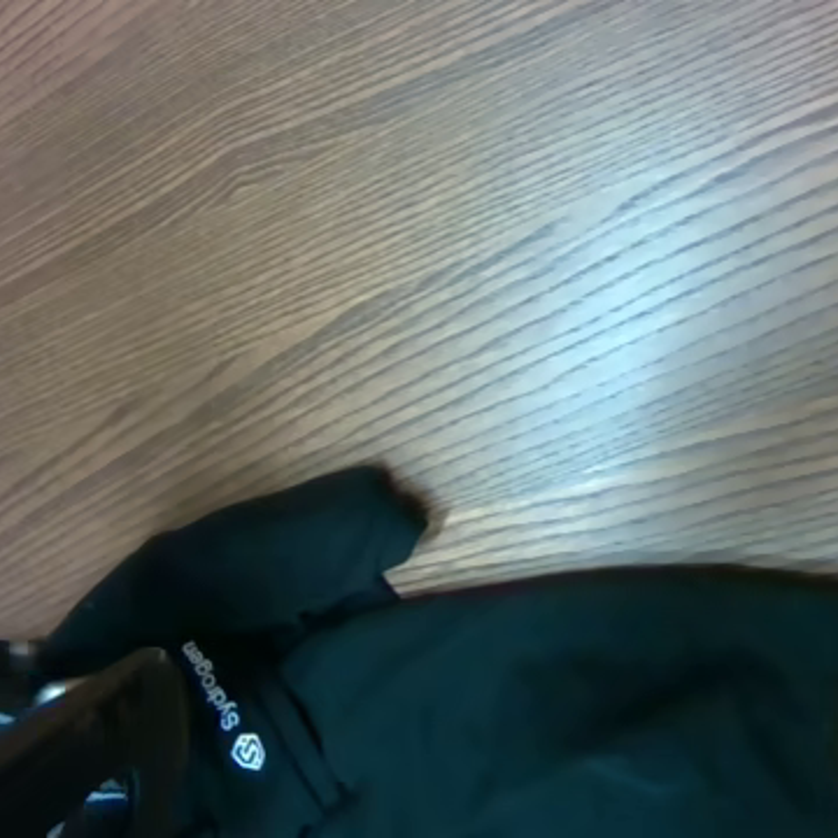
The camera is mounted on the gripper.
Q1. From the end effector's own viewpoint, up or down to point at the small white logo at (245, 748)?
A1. down

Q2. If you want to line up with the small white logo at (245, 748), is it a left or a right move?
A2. left

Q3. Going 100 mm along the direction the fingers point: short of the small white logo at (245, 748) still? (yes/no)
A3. yes

